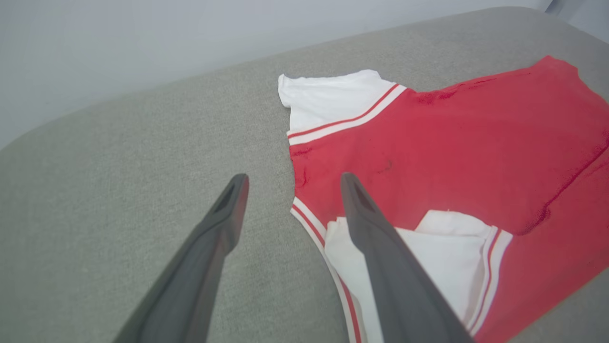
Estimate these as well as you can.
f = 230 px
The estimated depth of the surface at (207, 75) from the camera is 36.7 cm.
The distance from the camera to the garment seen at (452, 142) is 26.1 cm.
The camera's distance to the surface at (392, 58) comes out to 36.1 cm.
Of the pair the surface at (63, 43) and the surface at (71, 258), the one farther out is the surface at (63, 43).
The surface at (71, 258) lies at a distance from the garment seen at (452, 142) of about 40.9 cm.
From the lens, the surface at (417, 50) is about 37.3 cm away.
